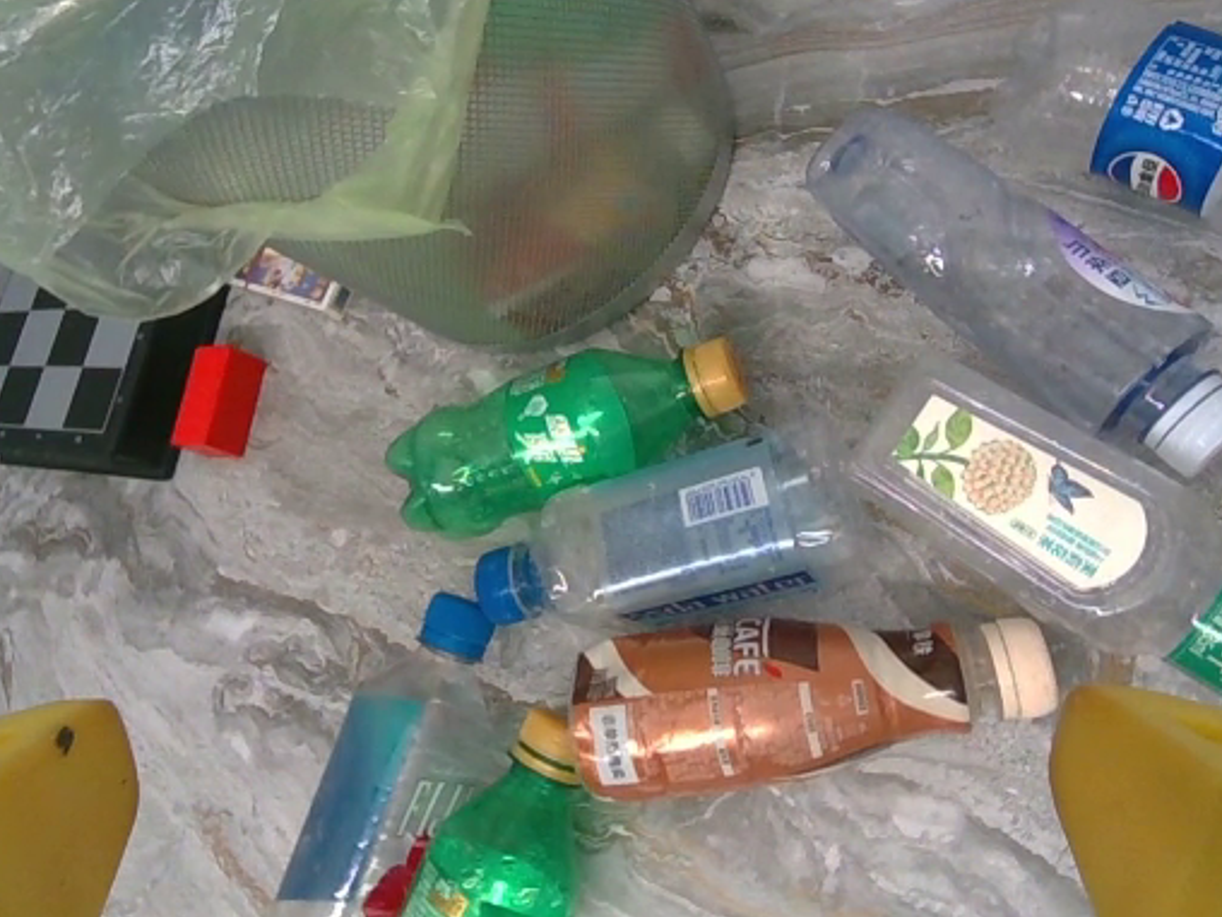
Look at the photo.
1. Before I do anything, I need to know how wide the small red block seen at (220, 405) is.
3.8 centimetres
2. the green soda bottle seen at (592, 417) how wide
5.1 centimetres
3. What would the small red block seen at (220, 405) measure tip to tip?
6.3 centimetres
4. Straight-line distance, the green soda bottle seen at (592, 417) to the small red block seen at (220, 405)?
25.8 centimetres
